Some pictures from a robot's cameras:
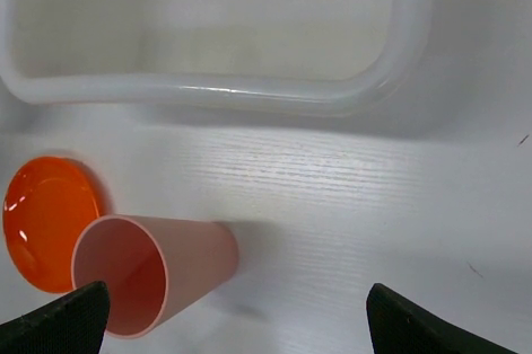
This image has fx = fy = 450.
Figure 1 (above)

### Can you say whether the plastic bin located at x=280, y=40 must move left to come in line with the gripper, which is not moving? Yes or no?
Yes

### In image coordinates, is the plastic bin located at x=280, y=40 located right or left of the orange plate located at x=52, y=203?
Right

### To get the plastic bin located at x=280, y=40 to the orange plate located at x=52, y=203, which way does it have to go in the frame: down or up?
Down

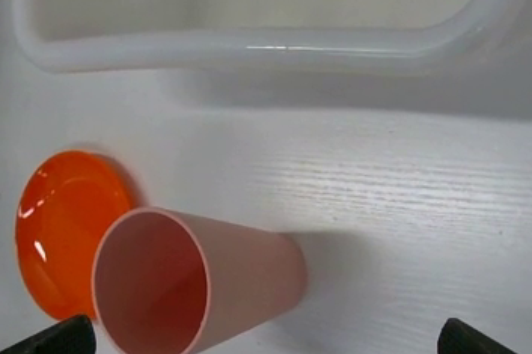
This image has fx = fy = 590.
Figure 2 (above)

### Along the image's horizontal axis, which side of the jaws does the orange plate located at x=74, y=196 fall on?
Left

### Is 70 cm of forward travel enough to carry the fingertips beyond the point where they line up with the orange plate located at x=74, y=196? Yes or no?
Yes

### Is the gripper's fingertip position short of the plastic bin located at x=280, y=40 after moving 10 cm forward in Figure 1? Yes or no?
Yes

